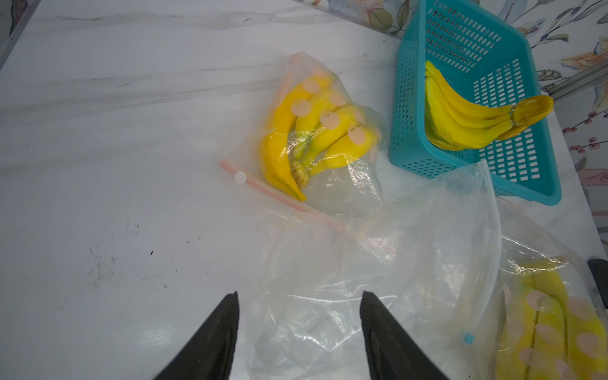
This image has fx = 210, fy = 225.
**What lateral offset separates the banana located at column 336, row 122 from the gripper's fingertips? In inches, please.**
The side offset from the fingertips to the banana located at column 336, row 122 works out to 1.7 inches right.

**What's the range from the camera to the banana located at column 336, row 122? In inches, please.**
The banana located at column 336, row 122 has a depth from the camera of 10.1 inches.

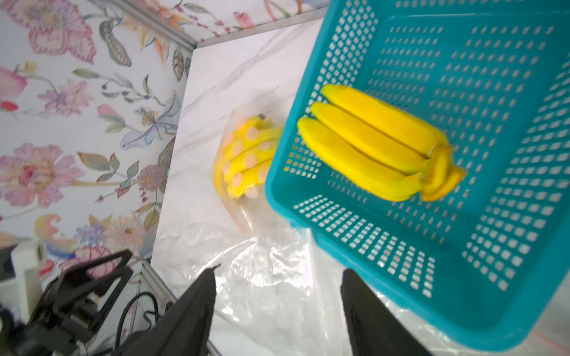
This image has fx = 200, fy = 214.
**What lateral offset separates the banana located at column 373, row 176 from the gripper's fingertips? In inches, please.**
The side offset from the fingertips to the banana located at column 373, row 176 works out to 4.4 inches right.

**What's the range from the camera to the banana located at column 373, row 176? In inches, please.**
The banana located at column 373, row 176 has a depth from the camera of 9.3 inches.

